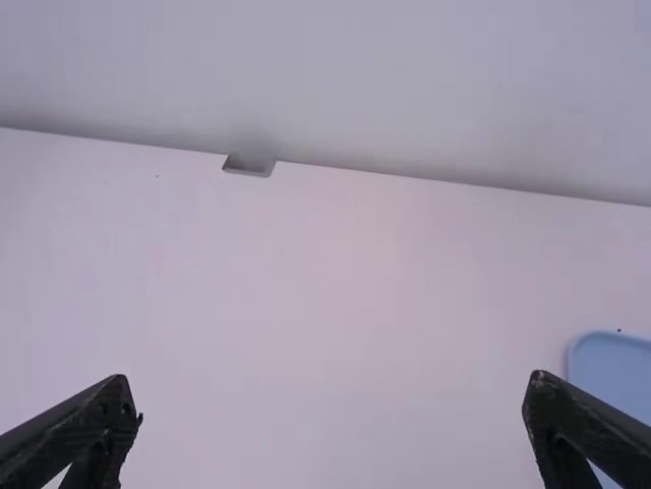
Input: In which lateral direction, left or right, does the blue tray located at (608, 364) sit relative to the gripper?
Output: right
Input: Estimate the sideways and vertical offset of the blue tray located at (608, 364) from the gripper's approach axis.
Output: Right 24.2 centimetres and down 16.6 centimetres
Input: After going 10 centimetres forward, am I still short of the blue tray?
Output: Yes
